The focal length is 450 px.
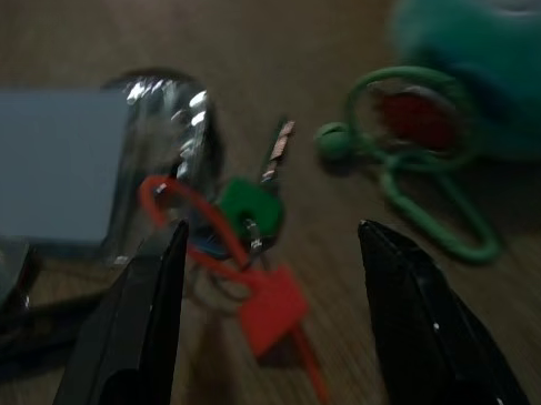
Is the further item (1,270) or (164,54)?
(164,54)

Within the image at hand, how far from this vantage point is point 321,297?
0.142m

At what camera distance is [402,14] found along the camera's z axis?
0.489ft

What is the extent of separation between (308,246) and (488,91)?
2.81 inches

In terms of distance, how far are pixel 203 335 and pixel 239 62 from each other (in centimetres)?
10.8

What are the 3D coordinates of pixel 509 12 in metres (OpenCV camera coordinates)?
(0.068, -0.054, 0.130)

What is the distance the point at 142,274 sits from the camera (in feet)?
0.273

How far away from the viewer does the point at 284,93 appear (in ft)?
0.575

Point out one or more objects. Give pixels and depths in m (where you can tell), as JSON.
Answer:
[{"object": "shiny round disc", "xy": [169, 132], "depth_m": 0.158}, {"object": "pale card", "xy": [3, 161], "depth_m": 0.150}, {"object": "green clip ring", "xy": [419, 144]}]

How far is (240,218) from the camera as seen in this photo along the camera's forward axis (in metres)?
0.149

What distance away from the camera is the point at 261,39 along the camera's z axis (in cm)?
18.7

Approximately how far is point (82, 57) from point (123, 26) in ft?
0.076

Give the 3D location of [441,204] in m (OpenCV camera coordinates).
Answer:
(0.058, 0.001, 0.157)

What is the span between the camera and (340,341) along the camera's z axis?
13.5 cm

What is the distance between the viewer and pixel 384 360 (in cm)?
9.6

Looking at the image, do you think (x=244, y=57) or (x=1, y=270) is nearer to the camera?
(x=1, y=270)

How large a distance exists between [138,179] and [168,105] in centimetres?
3.1
